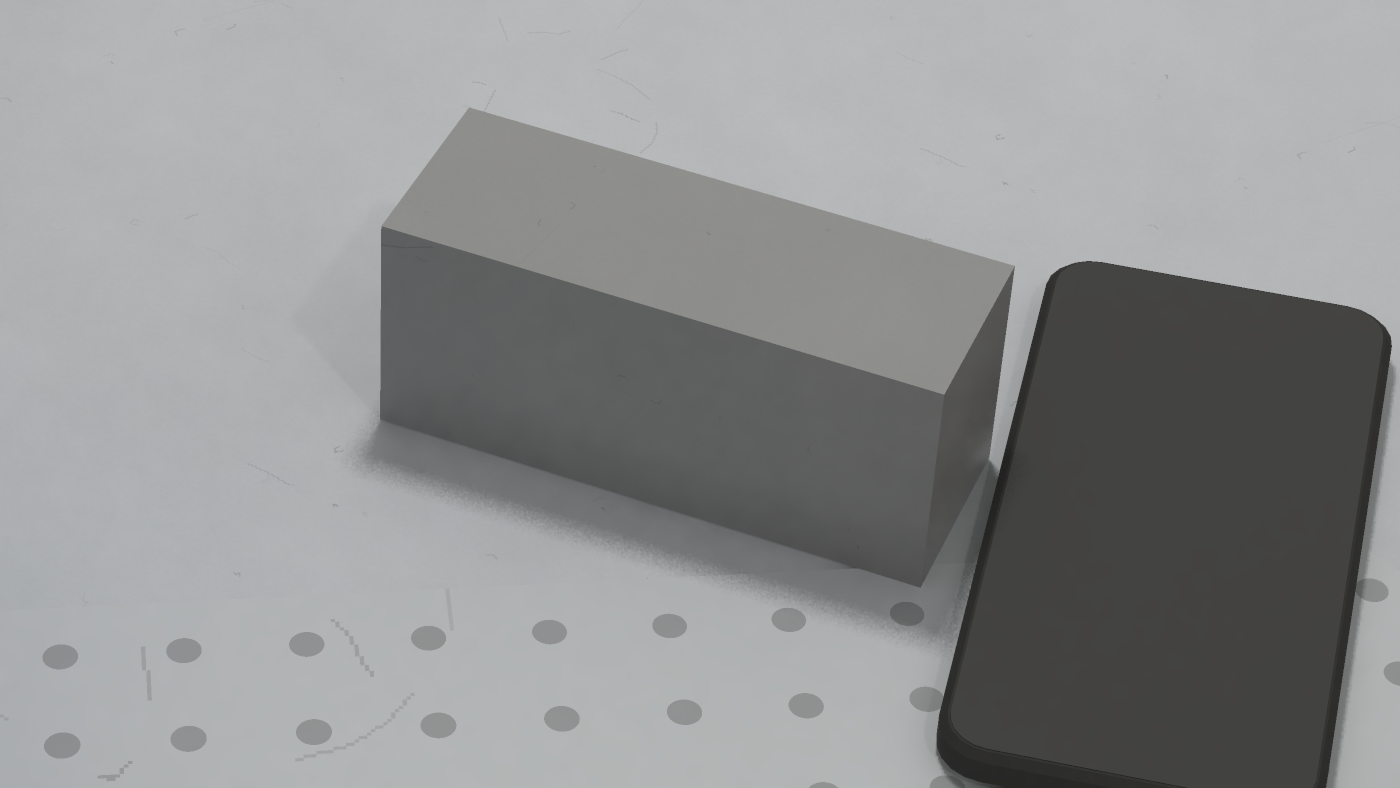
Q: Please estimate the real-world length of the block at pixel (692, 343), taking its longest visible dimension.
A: 4.8 in
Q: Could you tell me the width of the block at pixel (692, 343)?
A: 2.5 in
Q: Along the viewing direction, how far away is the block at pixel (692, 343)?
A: 31.1 in
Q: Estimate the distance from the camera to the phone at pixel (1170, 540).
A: 31.8 in
